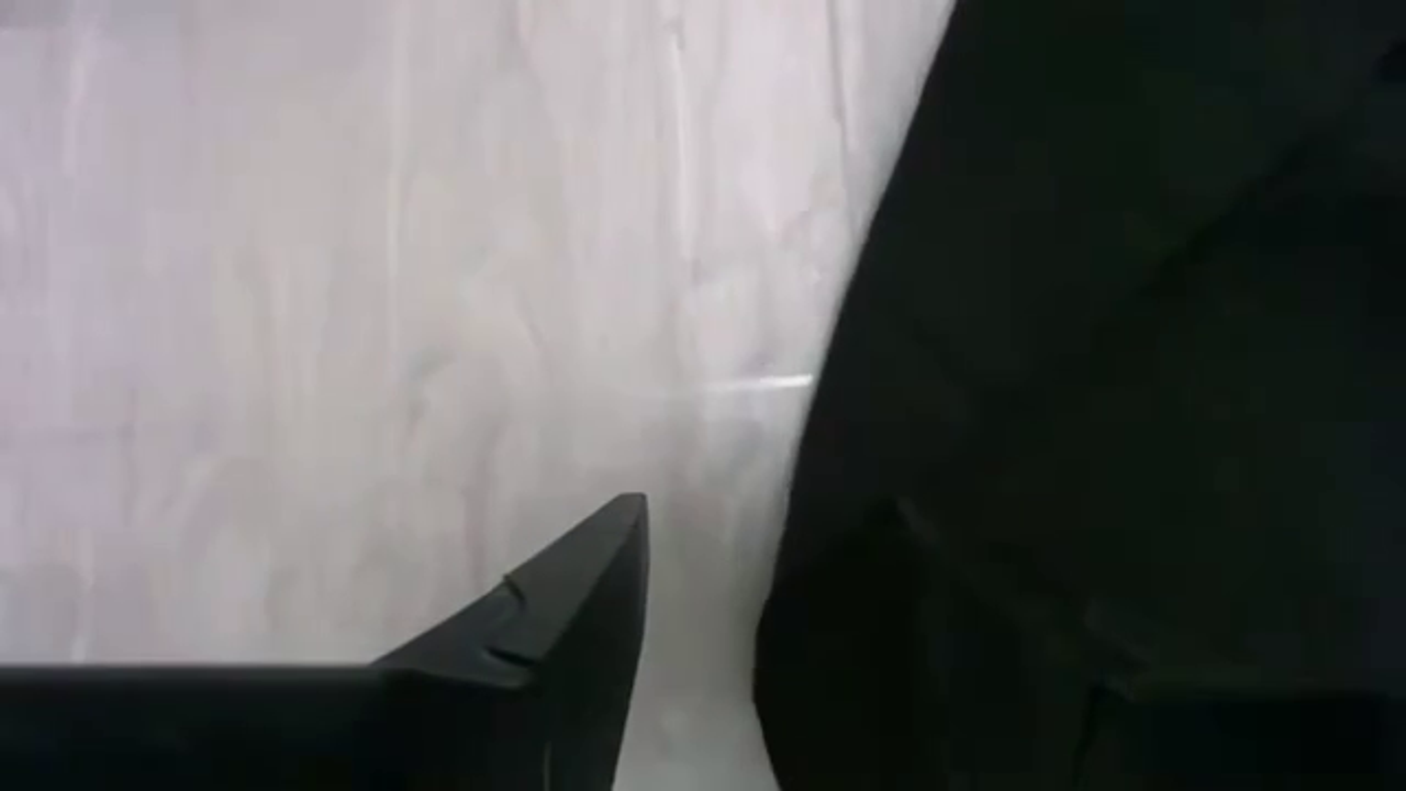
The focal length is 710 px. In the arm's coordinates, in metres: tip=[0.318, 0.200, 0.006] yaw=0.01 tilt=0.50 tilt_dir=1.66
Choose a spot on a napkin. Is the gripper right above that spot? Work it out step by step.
Napkin: at (1121, 396)
Going straight down, the gripper lands at: (771, 516)
Gap right in the picture ≈ 0.064 m
Gap up in the picture ≈ 0.021 m
Picture right, in the arm's axes = (cos(yaw), sin(yaw)) = (cos(0.01), sin(0.01)) = (1.000, 0.010)
Picture up, in the arm's axes = (-sin(yaw), cos(yaw)) = (-0.010, 1.000)
Move = gap right × picture right + gap up × picture up = 0.064 × (1.000, 0.010) + 0.021 × (-0.010, 1.000) = (0.064, 0.022) m
Goal = tip + move = (0.318, 0.200) + (0.064, 0.022) = (0.382, 0.222) m
Distance to move = √(0.064² + 0.022²) = 0.068 m
Lined up (within 0.02 m)? 0.068 ≥ 0.02, so no
